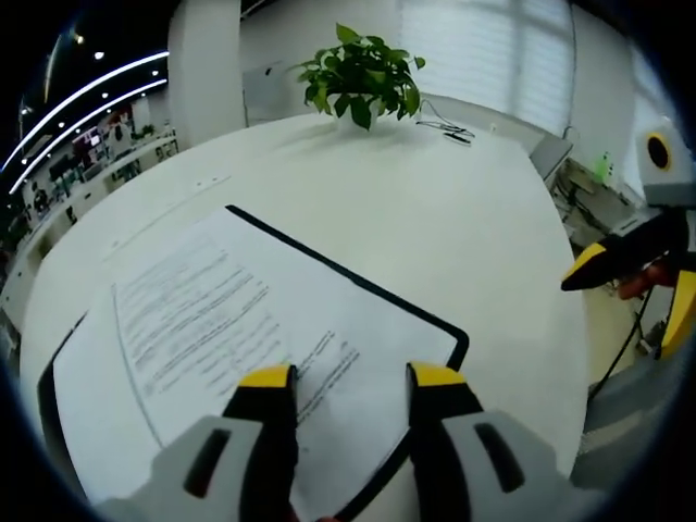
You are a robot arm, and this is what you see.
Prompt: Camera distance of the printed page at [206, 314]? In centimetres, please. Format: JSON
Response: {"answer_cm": 14.5}

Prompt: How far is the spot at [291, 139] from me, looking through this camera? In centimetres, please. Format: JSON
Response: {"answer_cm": 56.7}

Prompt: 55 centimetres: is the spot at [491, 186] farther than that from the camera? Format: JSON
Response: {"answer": false}

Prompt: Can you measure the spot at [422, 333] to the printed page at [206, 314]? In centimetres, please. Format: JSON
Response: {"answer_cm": 15.5}

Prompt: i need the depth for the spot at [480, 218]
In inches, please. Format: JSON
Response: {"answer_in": 10.4}

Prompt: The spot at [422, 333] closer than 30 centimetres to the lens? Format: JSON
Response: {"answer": true}

